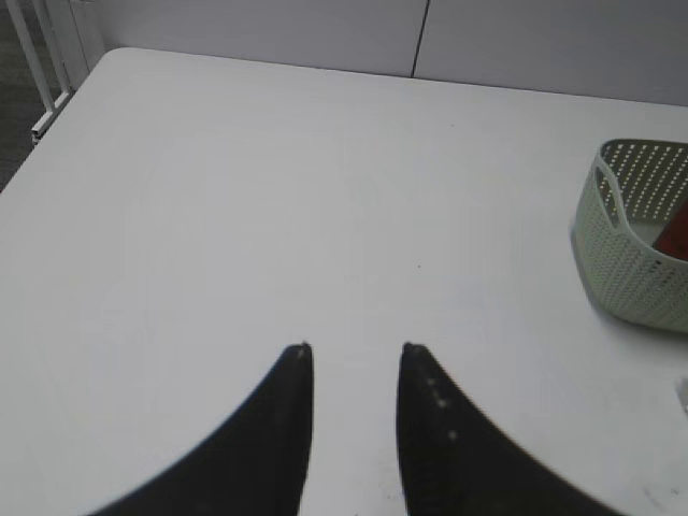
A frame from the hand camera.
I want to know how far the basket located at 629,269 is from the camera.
~367mm.
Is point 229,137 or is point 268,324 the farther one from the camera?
Point 229,137.
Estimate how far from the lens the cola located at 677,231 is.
~402mm.
